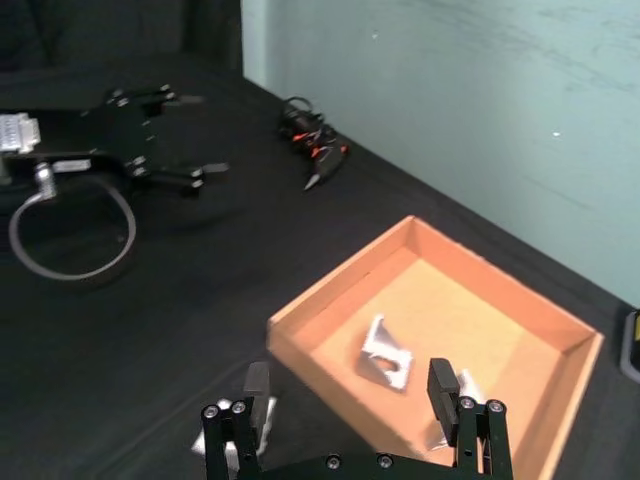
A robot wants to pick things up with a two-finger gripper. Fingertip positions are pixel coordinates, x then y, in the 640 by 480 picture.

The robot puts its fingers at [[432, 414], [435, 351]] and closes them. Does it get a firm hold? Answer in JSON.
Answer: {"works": false, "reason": "misses"}

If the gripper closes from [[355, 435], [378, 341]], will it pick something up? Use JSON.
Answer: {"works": false, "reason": "finger_hits_object"}

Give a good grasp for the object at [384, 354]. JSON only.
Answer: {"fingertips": [[380, 390], [391, 330]]}

